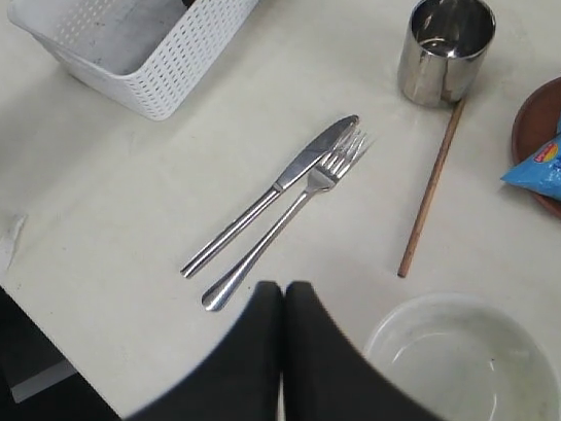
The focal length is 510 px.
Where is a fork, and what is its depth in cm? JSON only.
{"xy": [348, 150], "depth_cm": 45.8}
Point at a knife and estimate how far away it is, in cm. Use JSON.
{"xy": [321, 145], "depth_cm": 46.1}
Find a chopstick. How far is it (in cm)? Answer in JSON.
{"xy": [453, 121], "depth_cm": 45.5}
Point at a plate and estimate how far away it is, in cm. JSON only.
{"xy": [451, 350], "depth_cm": 38.0}
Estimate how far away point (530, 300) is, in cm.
39.8
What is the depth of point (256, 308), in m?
0.10
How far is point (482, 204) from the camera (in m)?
0.43
